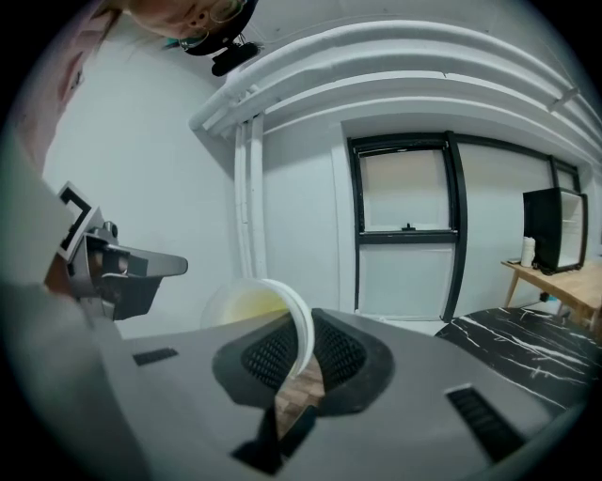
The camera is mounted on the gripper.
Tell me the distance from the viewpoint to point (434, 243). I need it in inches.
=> 36.8
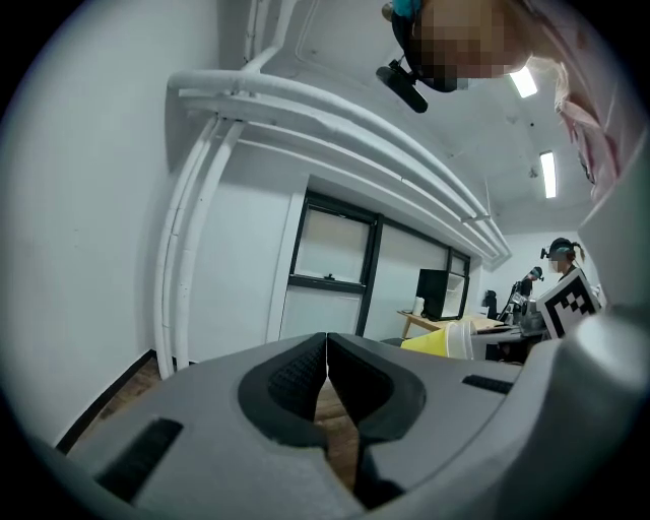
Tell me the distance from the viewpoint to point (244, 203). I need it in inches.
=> 39.9
